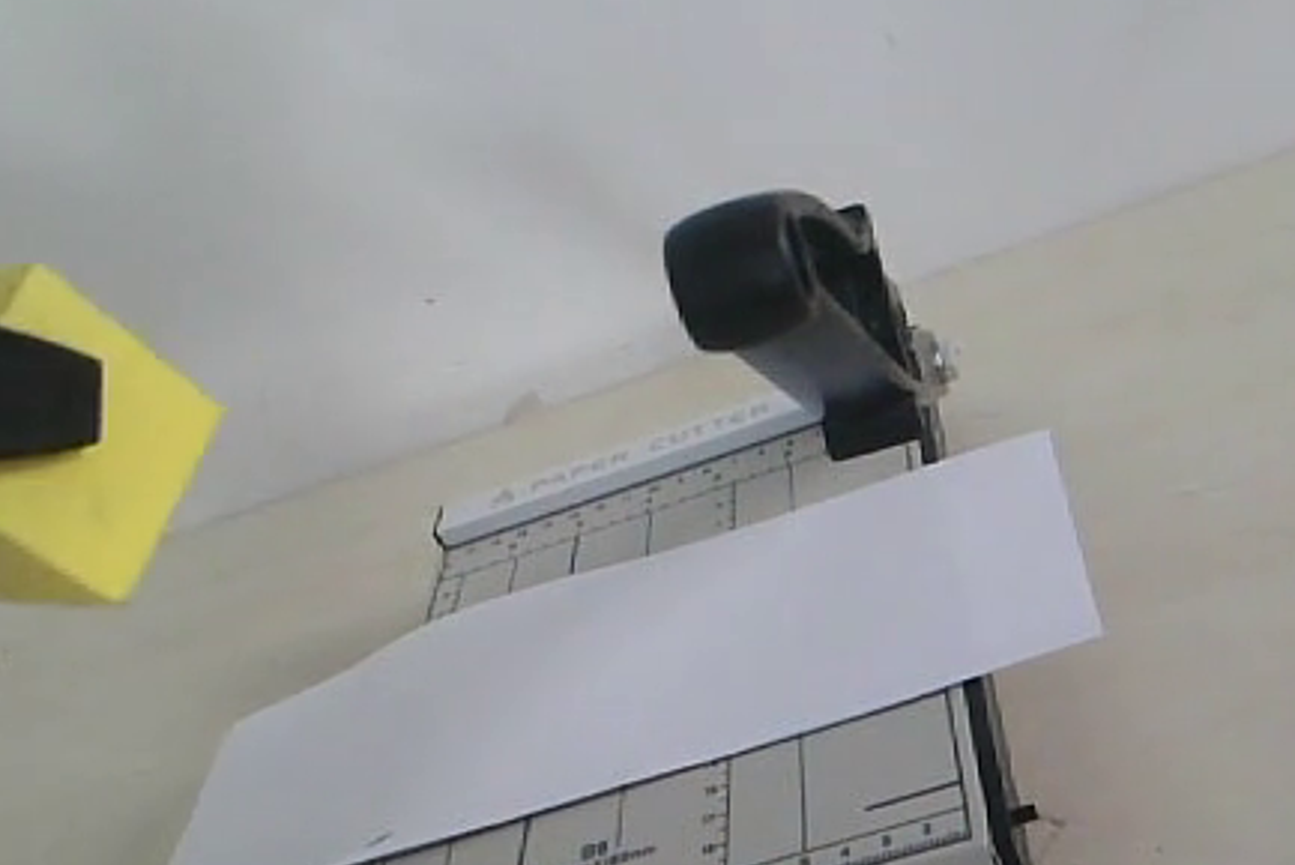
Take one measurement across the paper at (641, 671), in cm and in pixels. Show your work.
Real size ≈ 27.9 cm
Endpoints: (187, 833), (1069, 520)
Size in the image = √((1069 - 187)² + (833 - 520)²) = 936 px
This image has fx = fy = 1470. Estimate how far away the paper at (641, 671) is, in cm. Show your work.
Distance from the camera = focal length × real size / size in the image = 1470 × 27.9 / 936 = 43.8 cm
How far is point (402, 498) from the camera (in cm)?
65.3
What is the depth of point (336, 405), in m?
0.66
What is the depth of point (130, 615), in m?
0.66
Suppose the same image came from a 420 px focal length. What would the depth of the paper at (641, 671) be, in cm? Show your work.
Distance from the camera = focal length × real size / size in the image = 420 × 27.9 / 936 = 12.5 cm
